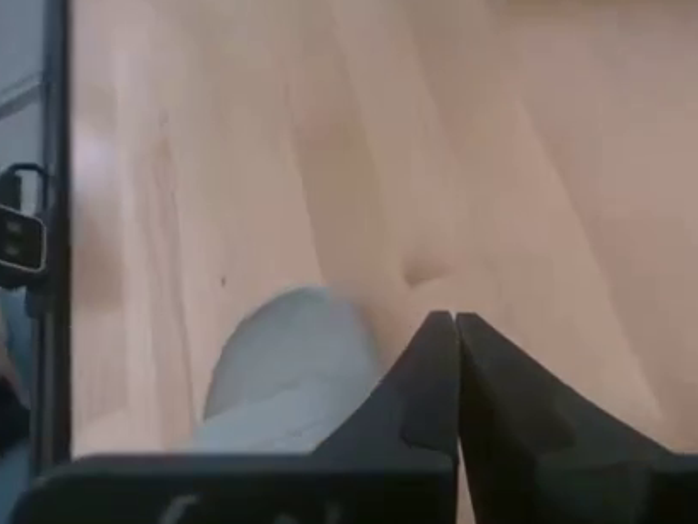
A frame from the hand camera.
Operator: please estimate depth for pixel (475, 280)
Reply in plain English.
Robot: Its depth is about 28.1 cm.
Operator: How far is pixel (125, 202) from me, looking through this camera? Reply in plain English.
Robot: It's roughly 41.2 cm from the lens.
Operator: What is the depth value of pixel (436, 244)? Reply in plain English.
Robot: Approximately 29.7 cm.
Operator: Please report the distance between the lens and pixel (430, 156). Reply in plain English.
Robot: Estimated at 31.5 cm.
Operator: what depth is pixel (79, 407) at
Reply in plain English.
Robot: About 37.0 cm from the camera.
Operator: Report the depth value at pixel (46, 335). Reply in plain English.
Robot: 39.6 cm.
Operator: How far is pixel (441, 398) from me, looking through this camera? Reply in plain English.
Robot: Looks like 6.8 cm.
